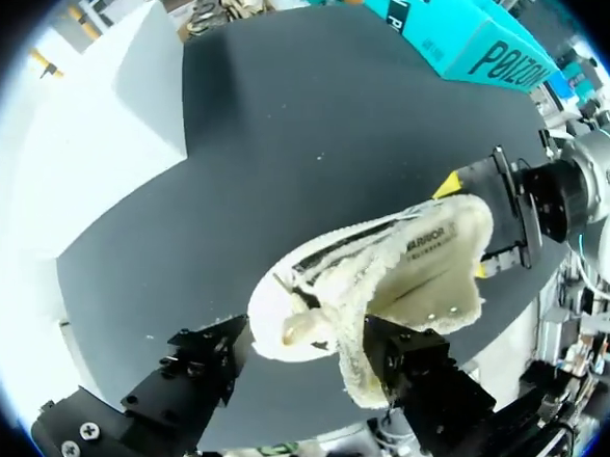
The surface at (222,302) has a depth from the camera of 20 cm.
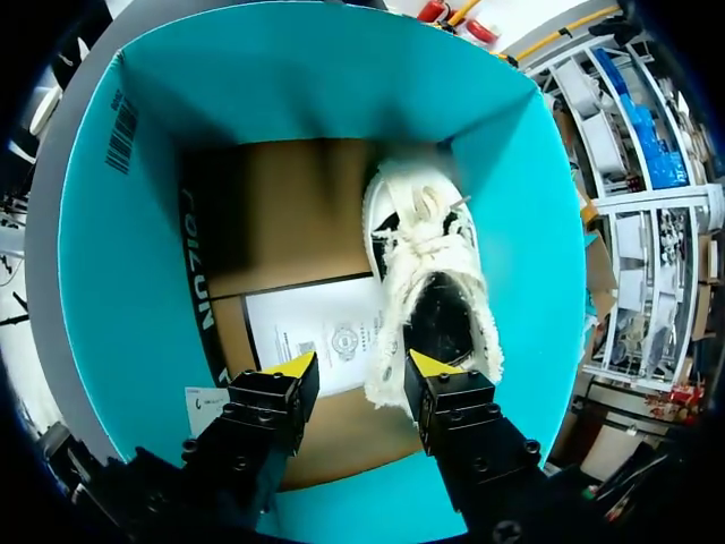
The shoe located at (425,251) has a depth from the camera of 15 cm.
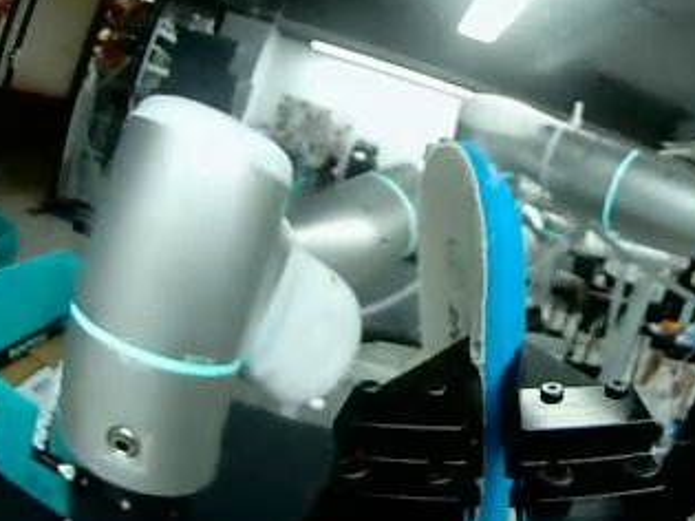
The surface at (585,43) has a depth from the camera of 281 cm.
